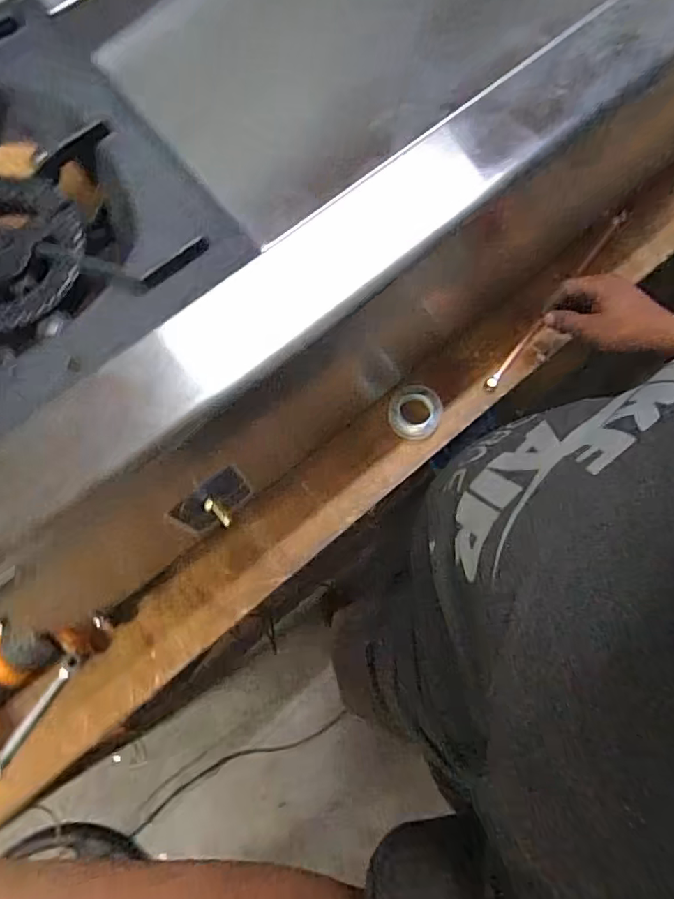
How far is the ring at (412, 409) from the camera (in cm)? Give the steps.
Edge pixels: (387, 412), (443, 412)
Actual span ≈ 6.7 cm
Span in the image = 443 − 387 = 56 px
Focal length ≈ 540 px
Distance = focal length × actual span / span in the image = 540 × 6.7 / 56 = 64.6 cm
